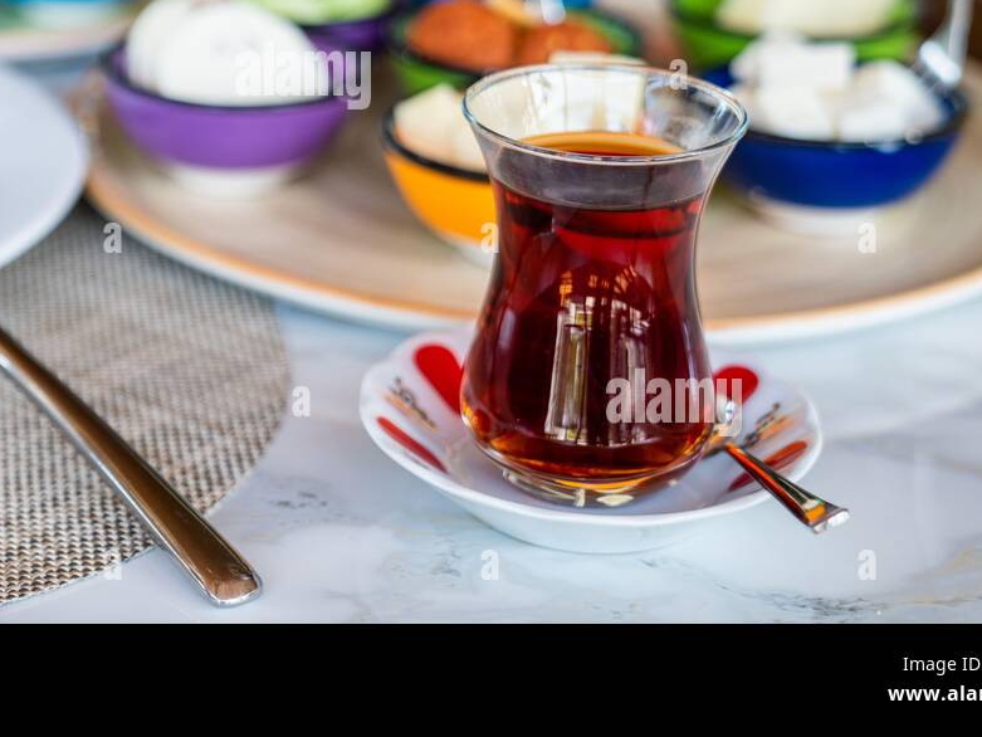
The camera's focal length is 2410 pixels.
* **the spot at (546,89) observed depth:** 586 millimetres.
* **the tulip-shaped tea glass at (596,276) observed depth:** 563 millimetres.
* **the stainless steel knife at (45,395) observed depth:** 595 millimetres.
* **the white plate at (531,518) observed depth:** 563 millimetres.
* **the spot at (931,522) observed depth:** 588 millimetres.
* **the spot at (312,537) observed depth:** 582 millimetres.
